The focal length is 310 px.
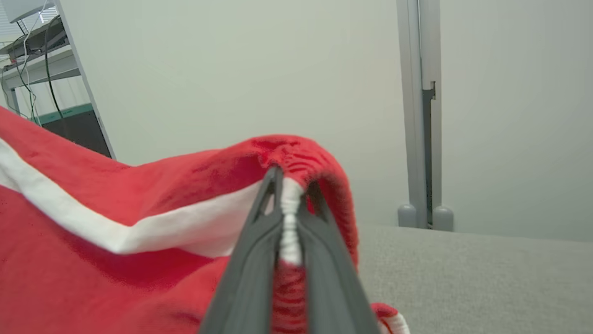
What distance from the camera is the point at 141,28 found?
779mm

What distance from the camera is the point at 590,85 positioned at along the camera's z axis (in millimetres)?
459

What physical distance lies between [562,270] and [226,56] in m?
0.699

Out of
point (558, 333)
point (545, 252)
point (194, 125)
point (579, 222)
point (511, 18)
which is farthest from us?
point (194, 125)

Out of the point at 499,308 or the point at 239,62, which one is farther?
the point at 239,62

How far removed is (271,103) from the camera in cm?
70.8

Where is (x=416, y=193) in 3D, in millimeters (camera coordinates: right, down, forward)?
(257, 55, 654)

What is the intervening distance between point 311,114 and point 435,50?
275 millimetres

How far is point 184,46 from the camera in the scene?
746 mm

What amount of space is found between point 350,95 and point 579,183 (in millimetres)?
437

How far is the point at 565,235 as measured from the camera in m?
0.555

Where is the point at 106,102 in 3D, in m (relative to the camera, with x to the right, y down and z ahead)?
(-0.617, -0.209, 0.957)

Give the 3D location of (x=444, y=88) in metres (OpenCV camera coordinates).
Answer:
(0.270, -0.144, 0.550)

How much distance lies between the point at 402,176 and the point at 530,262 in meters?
0.360

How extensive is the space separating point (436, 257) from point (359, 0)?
0.464 metres

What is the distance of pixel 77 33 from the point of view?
88.7cm

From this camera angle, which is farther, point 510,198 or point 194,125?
point 194,125

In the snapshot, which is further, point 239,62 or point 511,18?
point 239,62

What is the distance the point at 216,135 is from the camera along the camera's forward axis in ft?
2.683

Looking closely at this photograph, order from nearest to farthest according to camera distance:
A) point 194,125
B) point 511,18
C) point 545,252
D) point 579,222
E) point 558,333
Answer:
point 558,333, point 545,252, point 511,18, point 579,222, point 194,125

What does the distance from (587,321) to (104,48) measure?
3.660 feet

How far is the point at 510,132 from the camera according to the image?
1.747ft

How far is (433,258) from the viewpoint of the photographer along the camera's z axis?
0.323 meters
